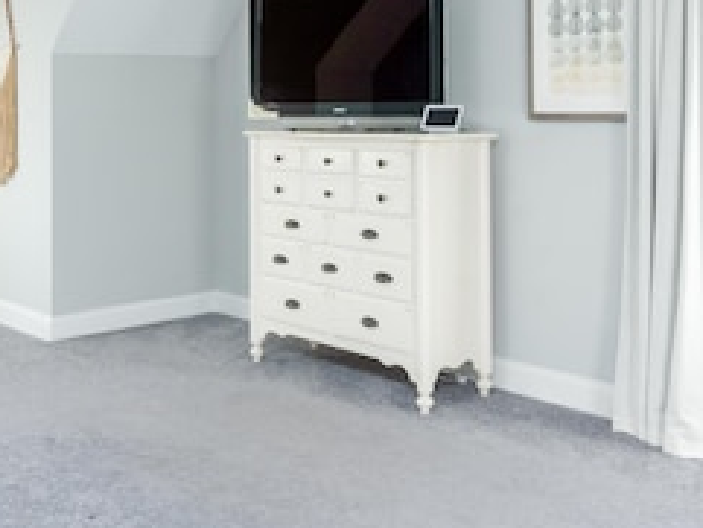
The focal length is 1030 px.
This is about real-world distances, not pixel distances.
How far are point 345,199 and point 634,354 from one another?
1339 mm

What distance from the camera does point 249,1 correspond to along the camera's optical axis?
16.6ft

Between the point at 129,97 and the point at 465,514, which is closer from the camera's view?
the point at 465,514

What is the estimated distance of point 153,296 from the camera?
226 inches

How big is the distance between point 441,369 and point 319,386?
56 centimetres

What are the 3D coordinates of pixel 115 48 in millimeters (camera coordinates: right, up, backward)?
(-1281, 1168, -5402)

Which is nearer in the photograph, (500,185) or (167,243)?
(500,185)

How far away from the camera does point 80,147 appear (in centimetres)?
533

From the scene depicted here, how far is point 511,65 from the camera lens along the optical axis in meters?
4.29

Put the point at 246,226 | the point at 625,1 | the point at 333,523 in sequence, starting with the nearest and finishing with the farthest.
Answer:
1. the point at 333,523
2. the point at 625,1
3. the point at 246,226

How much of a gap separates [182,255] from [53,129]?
1.08 meters

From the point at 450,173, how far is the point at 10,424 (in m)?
1.99

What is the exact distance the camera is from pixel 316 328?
4.64 meters

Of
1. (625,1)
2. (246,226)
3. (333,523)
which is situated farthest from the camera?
(246,226)

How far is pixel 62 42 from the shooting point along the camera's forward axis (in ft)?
16.9

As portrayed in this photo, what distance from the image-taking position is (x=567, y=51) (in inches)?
160

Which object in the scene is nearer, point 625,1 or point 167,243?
point 625,1

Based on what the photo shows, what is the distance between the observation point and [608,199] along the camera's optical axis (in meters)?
4.03

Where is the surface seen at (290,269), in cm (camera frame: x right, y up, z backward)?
(-28, -2, -473)

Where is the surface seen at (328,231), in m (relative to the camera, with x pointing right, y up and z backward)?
(-0.11, 0.15, -4.53)

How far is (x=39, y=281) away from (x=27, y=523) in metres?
2.46

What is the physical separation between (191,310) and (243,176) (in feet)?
2.72

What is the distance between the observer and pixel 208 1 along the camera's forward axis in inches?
217
